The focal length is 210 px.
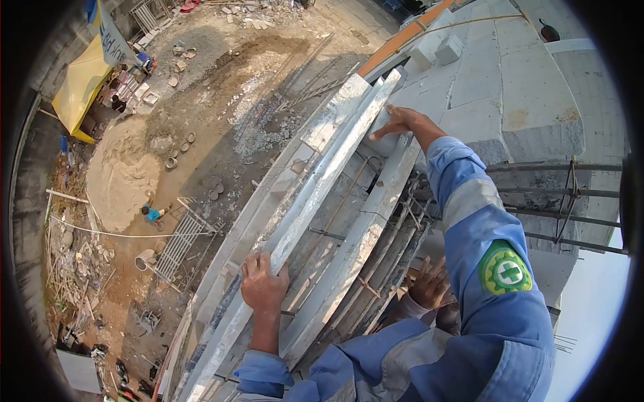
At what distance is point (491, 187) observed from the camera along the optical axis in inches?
7.79

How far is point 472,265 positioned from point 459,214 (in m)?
0.068

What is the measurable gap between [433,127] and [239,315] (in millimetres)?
582

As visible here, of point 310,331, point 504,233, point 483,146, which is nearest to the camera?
point 504,233

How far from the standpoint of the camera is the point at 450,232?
0.691 ft

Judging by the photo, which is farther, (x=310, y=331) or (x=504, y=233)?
(x=310, y=331)

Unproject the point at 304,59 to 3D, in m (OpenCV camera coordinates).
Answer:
(-0.510, -4.590, 5.280)

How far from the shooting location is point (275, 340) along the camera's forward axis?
35.1 cm

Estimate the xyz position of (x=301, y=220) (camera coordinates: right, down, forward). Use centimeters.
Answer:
(-4.3, 3.5, 45.1)

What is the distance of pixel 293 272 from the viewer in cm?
52.8

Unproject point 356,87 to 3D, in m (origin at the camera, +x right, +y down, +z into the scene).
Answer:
(0.112, -0.367, 0.563)

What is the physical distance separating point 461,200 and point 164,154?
5.995 m

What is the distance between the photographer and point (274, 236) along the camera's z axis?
0.500m

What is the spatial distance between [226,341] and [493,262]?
55.6 cm

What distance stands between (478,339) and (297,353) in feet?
1.336

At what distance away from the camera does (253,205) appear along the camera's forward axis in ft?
9.843

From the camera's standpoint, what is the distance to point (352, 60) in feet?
18.540

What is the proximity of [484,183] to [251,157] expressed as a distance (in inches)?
228.39

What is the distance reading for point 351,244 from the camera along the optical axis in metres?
0.478

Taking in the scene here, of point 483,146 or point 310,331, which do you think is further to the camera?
point 310,331

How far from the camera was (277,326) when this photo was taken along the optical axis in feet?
1.220

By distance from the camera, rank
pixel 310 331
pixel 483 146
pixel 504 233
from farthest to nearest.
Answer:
pixel 310 331
pixel 483 146
pixel 504 233
